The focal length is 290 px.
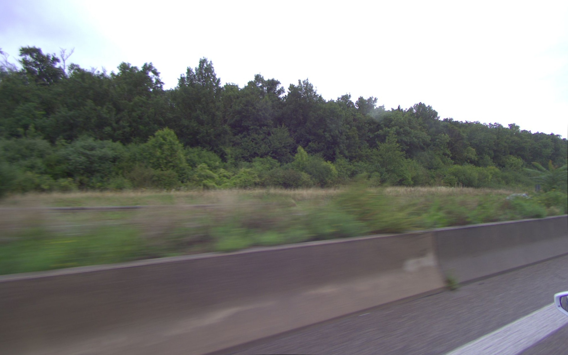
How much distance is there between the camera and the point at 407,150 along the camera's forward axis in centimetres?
6677

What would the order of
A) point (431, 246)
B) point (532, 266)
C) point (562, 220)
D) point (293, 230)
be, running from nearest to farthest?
1. point (293, 230)
2. point (431, 246)
3. point (532, 266)
4. point (562, 220)

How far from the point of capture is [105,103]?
3407cm

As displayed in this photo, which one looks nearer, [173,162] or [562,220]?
[562,220]

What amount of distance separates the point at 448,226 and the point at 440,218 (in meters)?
0.59

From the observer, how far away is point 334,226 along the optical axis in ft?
12.4

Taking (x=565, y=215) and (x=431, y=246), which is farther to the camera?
(x=565, y=215)

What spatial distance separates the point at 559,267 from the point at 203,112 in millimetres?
39360

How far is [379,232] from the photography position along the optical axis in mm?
4113

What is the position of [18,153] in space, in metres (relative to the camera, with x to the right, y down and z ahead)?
(-23.03, -2.17, 25.07)

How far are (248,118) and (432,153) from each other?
42.7 m

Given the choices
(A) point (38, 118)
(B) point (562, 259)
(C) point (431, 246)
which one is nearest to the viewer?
(C) point (431, 246)

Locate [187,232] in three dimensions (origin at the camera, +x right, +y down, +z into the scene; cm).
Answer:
(-107, 55, 316)

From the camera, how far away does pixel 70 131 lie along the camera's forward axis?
32.3 m

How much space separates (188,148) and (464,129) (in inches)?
2932

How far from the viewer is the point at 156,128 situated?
36.8 m

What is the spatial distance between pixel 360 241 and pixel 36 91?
4692 cm

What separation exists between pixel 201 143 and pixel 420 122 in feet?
177

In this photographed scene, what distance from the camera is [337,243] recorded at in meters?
3.53

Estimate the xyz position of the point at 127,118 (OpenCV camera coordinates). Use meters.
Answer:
(-19.19, -7.11, 35.20)

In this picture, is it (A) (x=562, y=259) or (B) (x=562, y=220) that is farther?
(B) (x=562, y=220)

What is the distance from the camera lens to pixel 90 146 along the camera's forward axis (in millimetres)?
28593

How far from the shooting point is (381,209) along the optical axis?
4300mm
